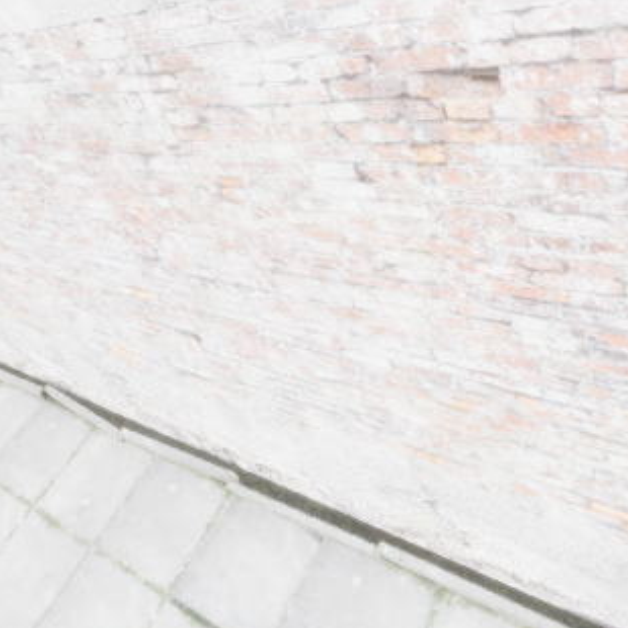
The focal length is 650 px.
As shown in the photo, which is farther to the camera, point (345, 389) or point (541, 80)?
point (345, 389)

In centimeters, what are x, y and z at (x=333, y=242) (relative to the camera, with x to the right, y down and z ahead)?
(8, -35, 296)

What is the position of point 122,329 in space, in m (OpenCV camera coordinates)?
(-1.57, 0.09, 5.23)

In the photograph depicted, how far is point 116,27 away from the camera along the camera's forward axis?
253 centimetres

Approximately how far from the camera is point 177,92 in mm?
2669

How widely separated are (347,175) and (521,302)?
0.85m

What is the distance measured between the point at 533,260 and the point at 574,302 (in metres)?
0.23

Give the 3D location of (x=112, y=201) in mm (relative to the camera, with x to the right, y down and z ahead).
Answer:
(-1208, -681, 3707)

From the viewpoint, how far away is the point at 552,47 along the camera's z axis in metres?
1.78

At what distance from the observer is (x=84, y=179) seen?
12.1ft

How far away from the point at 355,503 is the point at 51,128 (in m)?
3.62

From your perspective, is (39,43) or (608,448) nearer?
(39,43)

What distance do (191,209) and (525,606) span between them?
3544 millimetres

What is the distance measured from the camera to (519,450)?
3547 mm

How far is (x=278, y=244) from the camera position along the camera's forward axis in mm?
3189

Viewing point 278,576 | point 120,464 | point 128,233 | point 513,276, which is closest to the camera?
point 513,276

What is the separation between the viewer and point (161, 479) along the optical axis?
21.4 ft

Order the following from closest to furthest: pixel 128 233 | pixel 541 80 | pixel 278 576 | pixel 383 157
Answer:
pixel 541 80, pixel 383 157, pixel 128 233, pixel 278 576

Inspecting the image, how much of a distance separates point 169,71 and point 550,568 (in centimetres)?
373

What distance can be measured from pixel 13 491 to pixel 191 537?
7.67 ft

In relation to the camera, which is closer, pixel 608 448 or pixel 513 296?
pixel 513 296

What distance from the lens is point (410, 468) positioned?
4.39 meters

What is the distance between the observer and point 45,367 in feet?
24.6
